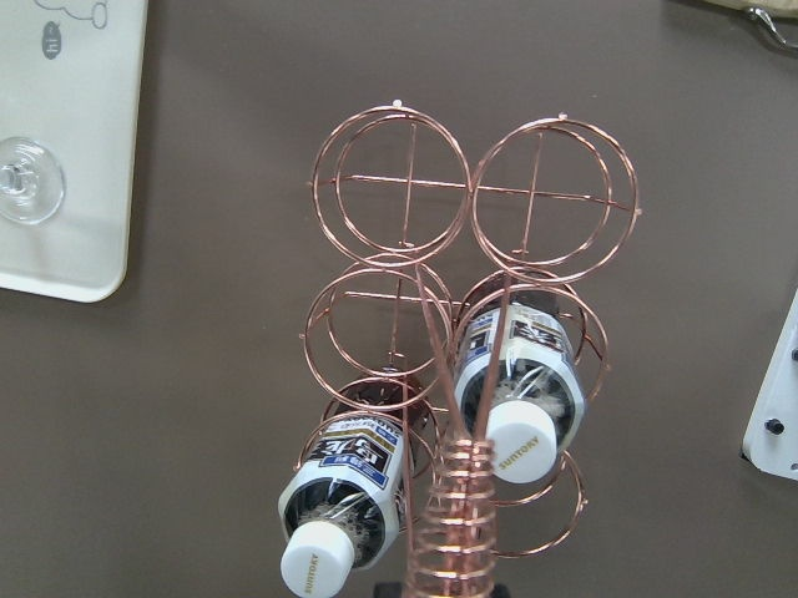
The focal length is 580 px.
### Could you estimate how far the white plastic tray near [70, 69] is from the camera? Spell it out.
Forty-four centimetres

